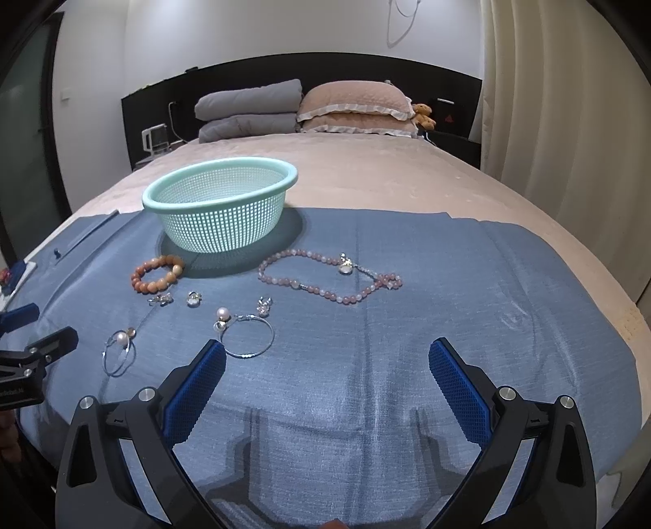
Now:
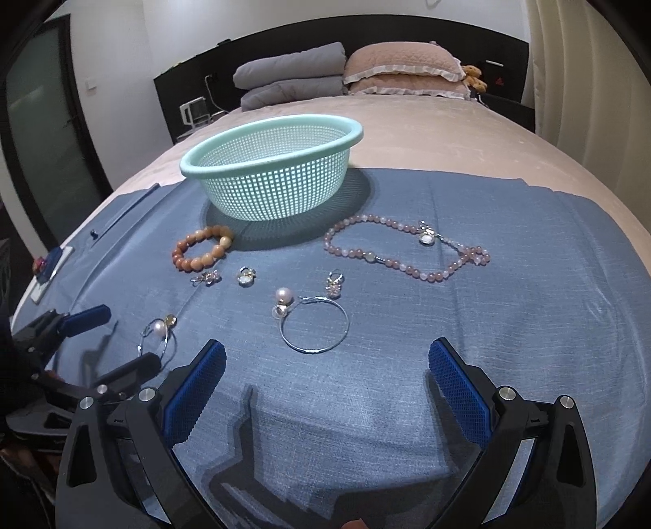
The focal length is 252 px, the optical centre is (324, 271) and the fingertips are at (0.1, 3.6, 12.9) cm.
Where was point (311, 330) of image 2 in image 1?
[245, 341]
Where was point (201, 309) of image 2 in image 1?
[156, 324]
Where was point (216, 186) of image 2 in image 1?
[171, 221]
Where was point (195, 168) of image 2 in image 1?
[154, 203]
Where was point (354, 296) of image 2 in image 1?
[280, 315]
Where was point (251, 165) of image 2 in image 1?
[202, 205]
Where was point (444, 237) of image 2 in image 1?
[361, 267]
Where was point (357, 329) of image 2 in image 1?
[280, 340]
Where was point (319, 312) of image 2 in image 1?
[251, 327]
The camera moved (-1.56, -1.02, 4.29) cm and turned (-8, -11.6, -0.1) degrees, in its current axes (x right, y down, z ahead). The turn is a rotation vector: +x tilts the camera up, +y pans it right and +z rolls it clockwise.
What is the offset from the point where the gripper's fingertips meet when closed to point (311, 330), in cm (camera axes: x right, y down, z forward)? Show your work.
In image 1: (245, 341)
Lens distortion: too large to triangulate
Estimated depth ≈ 15.9 cm
Right of the camera = (x − centre x) × depth / focal length = (311 − 324) × 15.9 / 252 = -0.8 cm
Down from the camera = (y − centre y) × depth / focal length = (330 − 271) × 15.9 / 252 = 3.7 cm
From the fingertips = (right, down, depth) − fingertips = (-0.8, 3.7, 15.9) − (0.1, 3.6, 12.9) = (-0.9, 0.1, 3.0) cm
Would the fingertips close on that exact spot? no
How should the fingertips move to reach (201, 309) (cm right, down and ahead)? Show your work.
In image 1: (156, 324)
Lens distortion: too large to triangulate
Estimated depth ≈ 18.2 cm
Right of the camera ≈ -9.9 cm
Down from the camera ≈ 3.0 cm
From the fingertips = (right, down, depth) − fingertips = (-9.9, 3.0, 18.2) − (0.1, 3.6, 12.9) = (-10.0, -0.6, 5.3) cm
Would the fingertips close on that exact spot? no
